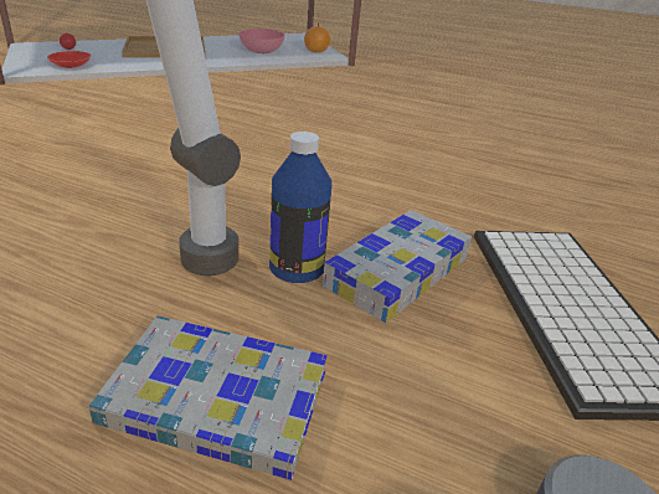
closer one? point <174, 193> / the keyboard at <590, 333>
The keyboard at <590, 333> is closer to the camera.

Which is nearer in depth, the book at <215, 395> or the bottle at <299, 212>?
Pretty sure it's the book.

Could you estimate how far point <257, 227> is from the camera? No need to be exact.
Depth: 74 centimeters.

So how far is the keyboard at <590, 333> from point <174, 193>? No need to be exact.
57 centimeters or so.

